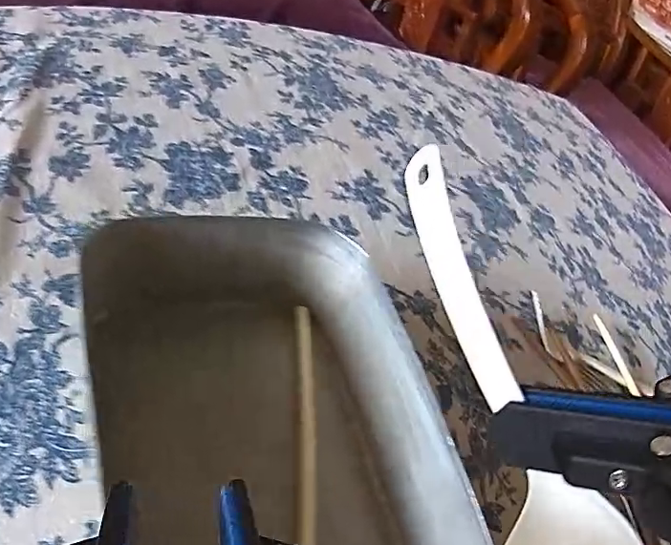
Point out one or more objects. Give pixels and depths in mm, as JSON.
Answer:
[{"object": "grey oblong tray", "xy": [201, 372], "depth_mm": 244}, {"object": "white rice spoon", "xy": [459, 277], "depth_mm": 161}]

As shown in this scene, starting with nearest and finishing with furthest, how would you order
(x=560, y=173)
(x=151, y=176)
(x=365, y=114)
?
(x=151, y=176) → (x=365, y=114) → (x=560, y=173)

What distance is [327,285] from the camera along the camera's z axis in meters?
0.27

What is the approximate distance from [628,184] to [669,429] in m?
0.61

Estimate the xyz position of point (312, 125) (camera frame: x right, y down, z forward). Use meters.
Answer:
(-0.014, -0.112, 0.441)

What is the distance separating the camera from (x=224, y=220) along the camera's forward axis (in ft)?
0.80

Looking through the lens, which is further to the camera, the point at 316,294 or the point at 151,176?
the point at 151,176

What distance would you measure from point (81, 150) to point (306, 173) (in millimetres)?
146

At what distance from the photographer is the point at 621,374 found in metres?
0.36

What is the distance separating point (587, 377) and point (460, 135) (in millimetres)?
267

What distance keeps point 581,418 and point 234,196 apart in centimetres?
25.5

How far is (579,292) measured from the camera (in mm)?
416

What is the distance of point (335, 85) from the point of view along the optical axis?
514mm

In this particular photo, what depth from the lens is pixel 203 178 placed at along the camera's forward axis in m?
0.35

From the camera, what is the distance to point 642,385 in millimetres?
368

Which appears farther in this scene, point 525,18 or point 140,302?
point 525,18

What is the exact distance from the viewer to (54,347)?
228 millimetres

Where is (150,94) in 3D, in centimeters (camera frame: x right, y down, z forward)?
(-12.9, -13.5, 40.5)
